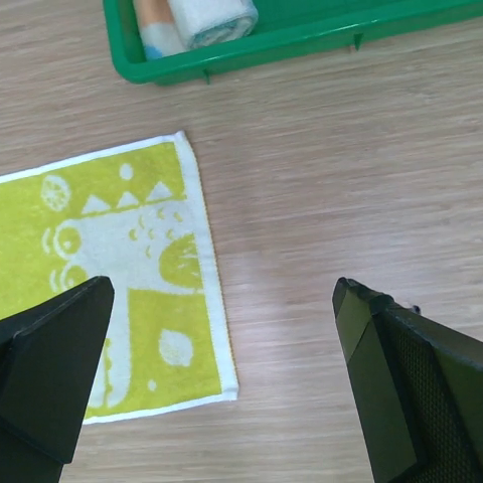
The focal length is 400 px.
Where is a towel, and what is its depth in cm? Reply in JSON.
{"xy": [207, 22], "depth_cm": 28.6}
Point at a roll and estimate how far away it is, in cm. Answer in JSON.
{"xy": [158, 30], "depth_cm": 31.6}
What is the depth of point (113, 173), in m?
0.357
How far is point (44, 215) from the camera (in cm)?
36.8
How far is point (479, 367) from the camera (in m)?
0.072
